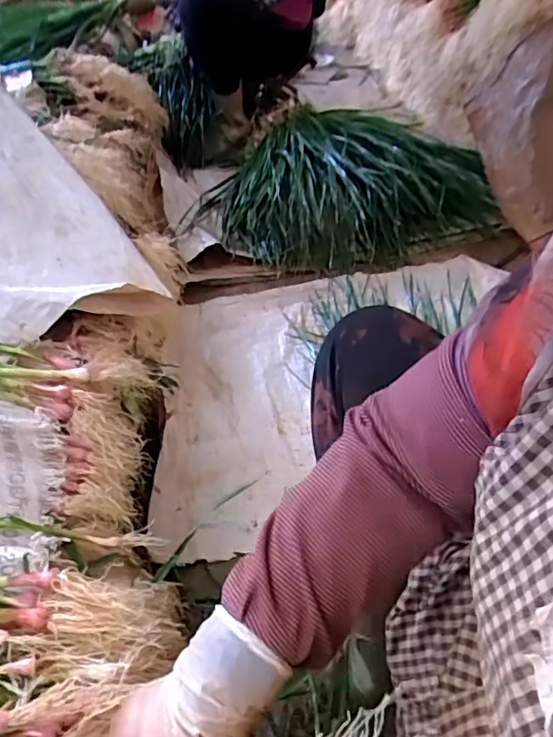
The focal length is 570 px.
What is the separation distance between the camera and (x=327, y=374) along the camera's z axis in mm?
527

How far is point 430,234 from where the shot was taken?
3.891ft

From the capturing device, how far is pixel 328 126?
1.200 metres

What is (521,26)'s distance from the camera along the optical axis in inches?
44.03

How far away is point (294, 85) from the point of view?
1.634 meters

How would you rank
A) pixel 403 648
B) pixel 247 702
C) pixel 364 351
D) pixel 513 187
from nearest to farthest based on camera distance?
pixel 247 702
pixel 403 648
pixel 364 351
pixel 513 187

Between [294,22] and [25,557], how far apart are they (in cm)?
125.6

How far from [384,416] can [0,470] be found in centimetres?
40.5

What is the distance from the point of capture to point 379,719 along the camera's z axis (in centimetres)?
28.8

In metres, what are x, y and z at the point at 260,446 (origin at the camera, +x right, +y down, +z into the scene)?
(-0.025, 0.121, 0.894)

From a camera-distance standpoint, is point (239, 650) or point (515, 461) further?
point (239, 650)

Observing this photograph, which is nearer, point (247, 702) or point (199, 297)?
point (247, 702)

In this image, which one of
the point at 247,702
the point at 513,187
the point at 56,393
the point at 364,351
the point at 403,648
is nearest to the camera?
the point at 247,702

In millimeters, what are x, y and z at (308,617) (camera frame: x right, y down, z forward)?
(18, 143, 329)

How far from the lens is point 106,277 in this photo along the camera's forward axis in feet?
2.442

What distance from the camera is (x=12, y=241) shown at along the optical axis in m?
0.696

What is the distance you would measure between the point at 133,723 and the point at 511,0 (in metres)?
1.352

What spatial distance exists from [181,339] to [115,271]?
28.4cm

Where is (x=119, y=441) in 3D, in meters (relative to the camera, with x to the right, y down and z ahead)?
(-0.170, 0.078, 0.620)

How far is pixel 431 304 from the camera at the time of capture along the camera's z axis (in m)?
1.037

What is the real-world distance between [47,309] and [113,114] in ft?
2.276

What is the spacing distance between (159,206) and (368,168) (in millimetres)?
481

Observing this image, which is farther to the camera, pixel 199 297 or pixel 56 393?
pixel 199 297
